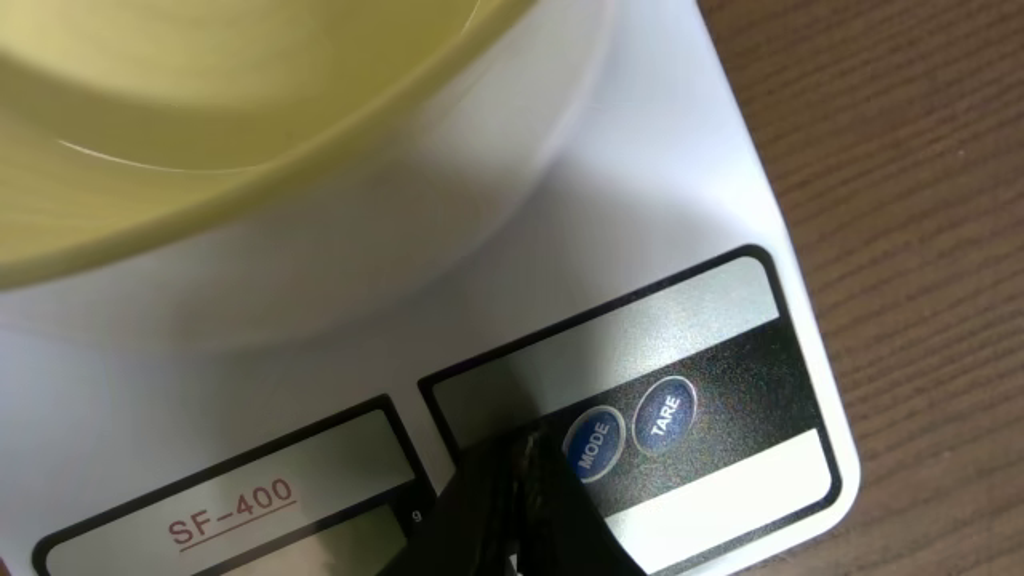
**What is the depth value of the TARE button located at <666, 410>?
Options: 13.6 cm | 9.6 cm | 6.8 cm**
9.6 cm

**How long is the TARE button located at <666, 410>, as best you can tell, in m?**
0.016 m

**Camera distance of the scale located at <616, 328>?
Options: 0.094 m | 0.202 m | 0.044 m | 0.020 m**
0.094 m

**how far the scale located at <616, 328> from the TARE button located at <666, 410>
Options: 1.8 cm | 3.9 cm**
1.8 cm

